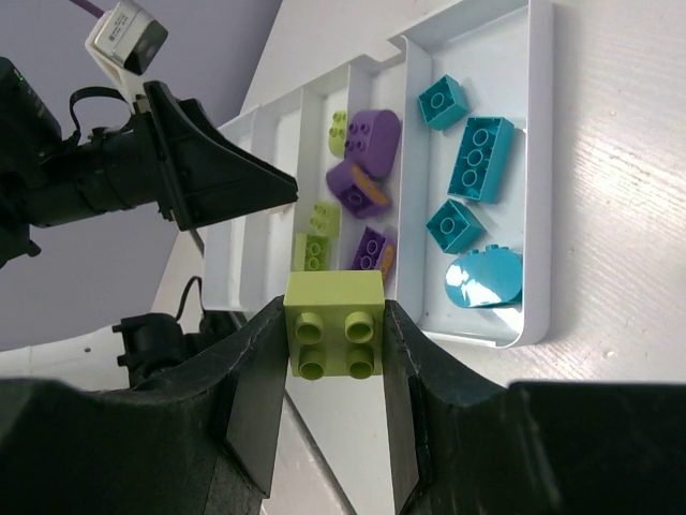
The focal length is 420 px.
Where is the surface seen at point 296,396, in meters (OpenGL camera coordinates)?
(-0.065, -0.167, -0.497)

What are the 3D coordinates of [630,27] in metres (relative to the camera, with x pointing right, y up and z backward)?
(0.185, 0.151, -0.275)

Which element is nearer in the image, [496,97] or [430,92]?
[496,97]

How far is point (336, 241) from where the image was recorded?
0.464 m

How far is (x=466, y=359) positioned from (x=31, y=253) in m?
0.351

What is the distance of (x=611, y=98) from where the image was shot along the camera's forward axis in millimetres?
280

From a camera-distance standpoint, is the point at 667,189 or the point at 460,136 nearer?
the point at 667,189

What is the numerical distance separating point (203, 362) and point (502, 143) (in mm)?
290

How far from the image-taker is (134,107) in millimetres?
293

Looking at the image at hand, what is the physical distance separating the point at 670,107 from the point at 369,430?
0.351 metres

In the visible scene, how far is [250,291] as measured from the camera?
550 millimetres

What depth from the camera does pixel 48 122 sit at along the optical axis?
28.4 centimetres

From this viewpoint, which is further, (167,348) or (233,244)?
(233,244)

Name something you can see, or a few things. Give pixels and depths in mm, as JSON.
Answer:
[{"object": "lime-green brick", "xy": [334, 322], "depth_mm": 139}]

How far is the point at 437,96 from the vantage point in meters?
0.357

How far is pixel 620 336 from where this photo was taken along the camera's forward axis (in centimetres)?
26.3

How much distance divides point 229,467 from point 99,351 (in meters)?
0.481

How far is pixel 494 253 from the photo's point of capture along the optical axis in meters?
0.295
